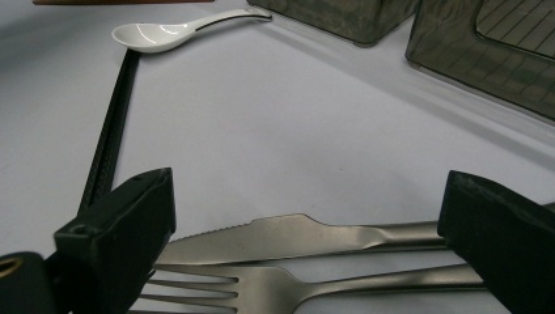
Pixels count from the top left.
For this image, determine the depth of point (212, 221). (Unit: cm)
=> Close to 14.0 centimeters.
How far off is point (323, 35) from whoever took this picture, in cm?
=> Estimated at 22.8 centimeters.
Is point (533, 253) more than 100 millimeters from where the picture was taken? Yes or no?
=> no
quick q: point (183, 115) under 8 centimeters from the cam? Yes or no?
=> no
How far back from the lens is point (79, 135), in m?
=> Around 0.197 meters.
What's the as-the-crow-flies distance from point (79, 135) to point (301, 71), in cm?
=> About 16.3 centimeters, straight-line.
